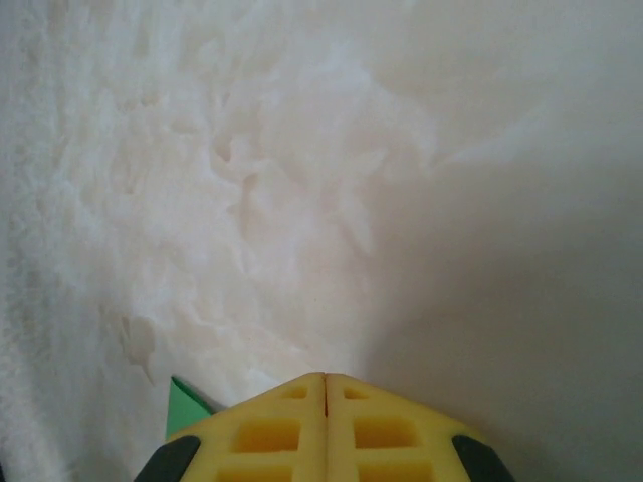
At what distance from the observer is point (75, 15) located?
0.892 ft

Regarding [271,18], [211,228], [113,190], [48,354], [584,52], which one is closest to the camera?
[584,52]

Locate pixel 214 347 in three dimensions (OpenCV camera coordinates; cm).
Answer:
(-3.9, 3.8, 14.5)

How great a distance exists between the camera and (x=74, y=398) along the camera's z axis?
0.856 feet

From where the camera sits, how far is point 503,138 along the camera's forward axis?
0.249 ft

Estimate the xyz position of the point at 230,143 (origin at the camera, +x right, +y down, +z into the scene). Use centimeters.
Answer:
(-3.2, -3.6, 13.9)

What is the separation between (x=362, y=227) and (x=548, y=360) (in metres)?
0.049

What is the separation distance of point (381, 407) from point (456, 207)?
0.043m

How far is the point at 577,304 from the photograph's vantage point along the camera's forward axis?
67 mm

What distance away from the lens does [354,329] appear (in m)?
0.101

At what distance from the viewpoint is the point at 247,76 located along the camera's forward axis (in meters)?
0.133

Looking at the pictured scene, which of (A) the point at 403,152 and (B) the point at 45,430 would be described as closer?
(A) the point at 403,152

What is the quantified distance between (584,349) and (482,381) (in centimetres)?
1.9

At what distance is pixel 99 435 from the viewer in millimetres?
227

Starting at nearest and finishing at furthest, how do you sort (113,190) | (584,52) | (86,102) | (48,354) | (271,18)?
1. (584,52)
2. (271,18)
3. (113,190)
4. (86,102)
5. (48,354)

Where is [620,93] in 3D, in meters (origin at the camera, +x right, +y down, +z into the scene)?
(0.049, -0.025, 0.064)

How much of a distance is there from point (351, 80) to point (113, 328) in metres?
0.188

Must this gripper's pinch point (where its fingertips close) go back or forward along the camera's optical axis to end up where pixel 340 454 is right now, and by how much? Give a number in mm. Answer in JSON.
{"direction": "back", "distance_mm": 34}

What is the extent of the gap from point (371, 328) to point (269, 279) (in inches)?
1.58

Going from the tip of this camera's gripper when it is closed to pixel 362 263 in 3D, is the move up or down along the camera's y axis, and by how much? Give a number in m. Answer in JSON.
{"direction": "up", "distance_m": 0.031}

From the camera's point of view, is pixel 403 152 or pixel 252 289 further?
pixel 252 289

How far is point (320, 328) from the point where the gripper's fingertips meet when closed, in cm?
2.0

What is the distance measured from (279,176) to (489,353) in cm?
7.6

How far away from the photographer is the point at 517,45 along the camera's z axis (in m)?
0.074

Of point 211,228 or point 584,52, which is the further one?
point 211,228

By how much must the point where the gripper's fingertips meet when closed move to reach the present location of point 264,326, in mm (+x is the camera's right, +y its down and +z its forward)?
(-19, -10, 32)

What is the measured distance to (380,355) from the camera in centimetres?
9.5
